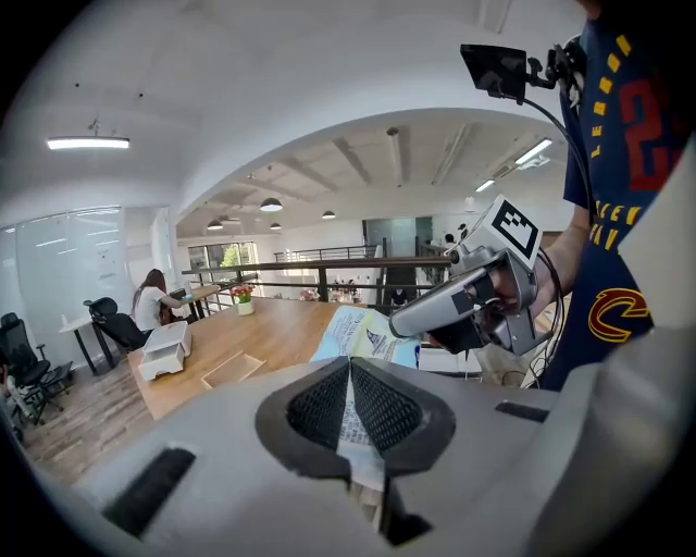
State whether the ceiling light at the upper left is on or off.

On

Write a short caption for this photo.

A person in a dark blue basketball jersey uses a hand-held gripper at a wooden table in a bright, open office.

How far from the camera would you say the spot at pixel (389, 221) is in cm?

605 cm or so.

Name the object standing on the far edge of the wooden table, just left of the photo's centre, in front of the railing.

It is a small potted plant with red flowers.

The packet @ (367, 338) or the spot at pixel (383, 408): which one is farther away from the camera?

The packet @ (367, 338) is further away.

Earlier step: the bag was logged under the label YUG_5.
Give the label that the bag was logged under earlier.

The bag was logged under the label YUG_5.

